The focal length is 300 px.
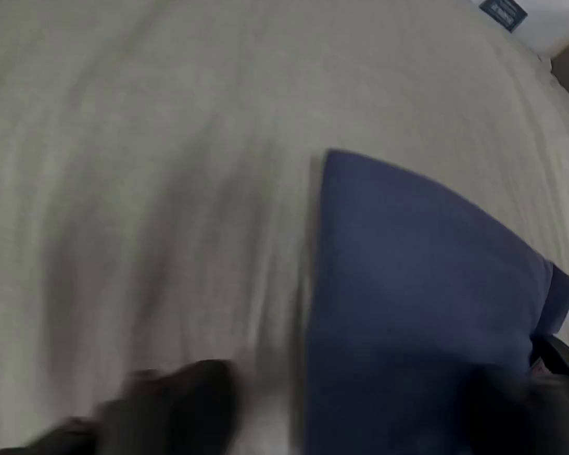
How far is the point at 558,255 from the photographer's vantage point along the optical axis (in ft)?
0.721

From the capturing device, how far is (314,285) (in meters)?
0.131

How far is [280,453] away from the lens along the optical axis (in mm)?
100

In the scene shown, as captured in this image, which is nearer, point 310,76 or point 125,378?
point 125,378

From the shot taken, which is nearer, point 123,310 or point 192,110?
point 123,310

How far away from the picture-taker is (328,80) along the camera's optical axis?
18.6 centimetres

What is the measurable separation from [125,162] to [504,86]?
477 millimetres

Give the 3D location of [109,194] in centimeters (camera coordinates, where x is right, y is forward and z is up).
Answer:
(-7.6, 11.6, 1.4)

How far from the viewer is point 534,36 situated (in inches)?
27.93

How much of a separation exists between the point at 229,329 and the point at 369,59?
0.224m

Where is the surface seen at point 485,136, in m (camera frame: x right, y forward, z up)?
(0.196, 0.239, 0.094)

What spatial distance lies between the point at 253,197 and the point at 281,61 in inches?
4.11

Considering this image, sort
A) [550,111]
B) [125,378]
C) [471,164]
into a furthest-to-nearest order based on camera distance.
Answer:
[550,111]
[471,164]
[125,378]

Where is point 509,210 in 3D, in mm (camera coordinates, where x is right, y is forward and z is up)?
(196, 209, 16)

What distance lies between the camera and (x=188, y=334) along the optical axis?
107 mm

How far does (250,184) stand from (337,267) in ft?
0.182

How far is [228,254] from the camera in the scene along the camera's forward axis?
0.124 meters

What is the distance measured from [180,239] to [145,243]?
0.015 m

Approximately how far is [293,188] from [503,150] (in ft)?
0.815

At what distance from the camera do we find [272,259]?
0.129 meters

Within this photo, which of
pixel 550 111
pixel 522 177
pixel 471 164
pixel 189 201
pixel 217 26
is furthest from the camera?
pixel 550 111

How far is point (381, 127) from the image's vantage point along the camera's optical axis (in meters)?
0.186

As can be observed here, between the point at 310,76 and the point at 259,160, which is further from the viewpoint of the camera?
the point at 310,76
